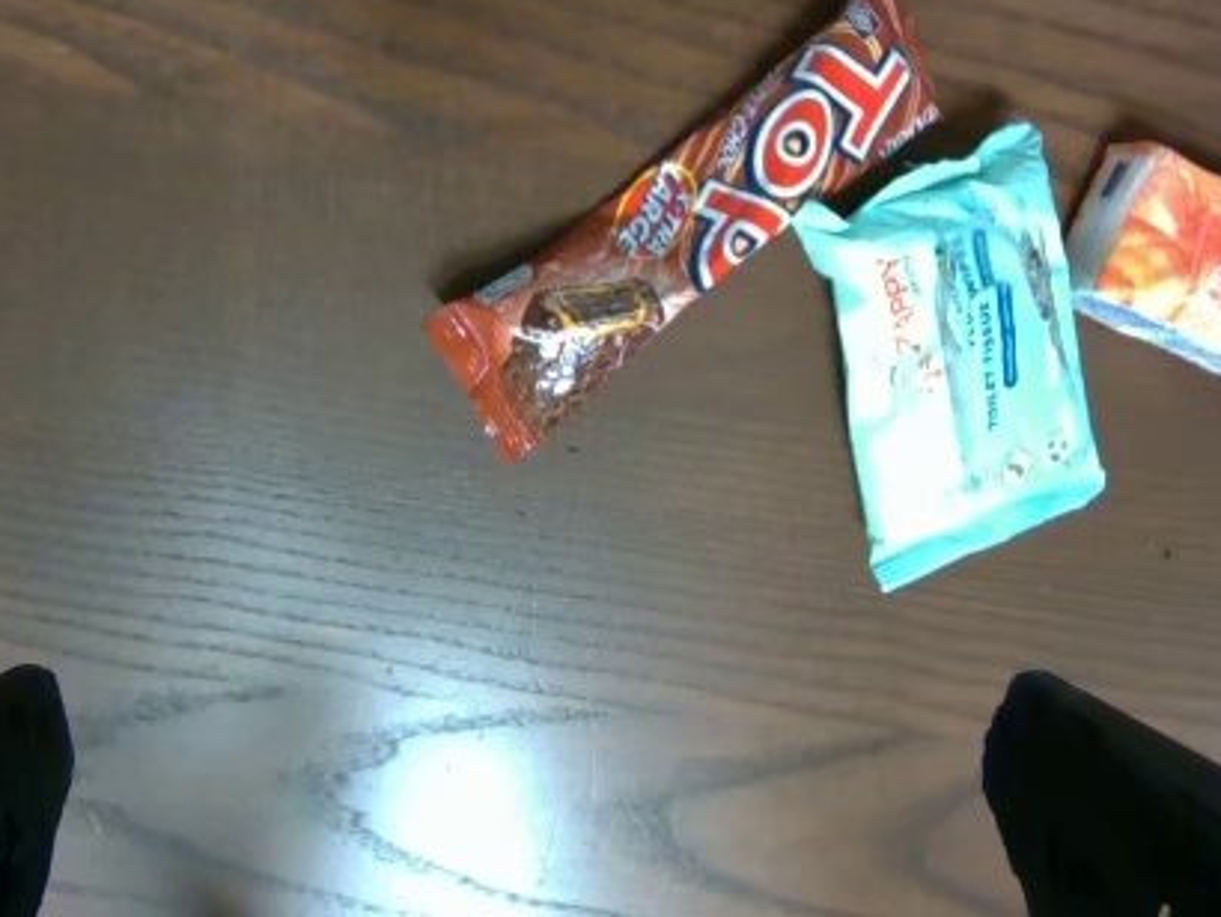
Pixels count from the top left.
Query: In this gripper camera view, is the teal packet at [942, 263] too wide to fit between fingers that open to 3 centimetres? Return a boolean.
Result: true
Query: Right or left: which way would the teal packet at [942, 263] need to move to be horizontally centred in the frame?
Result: left
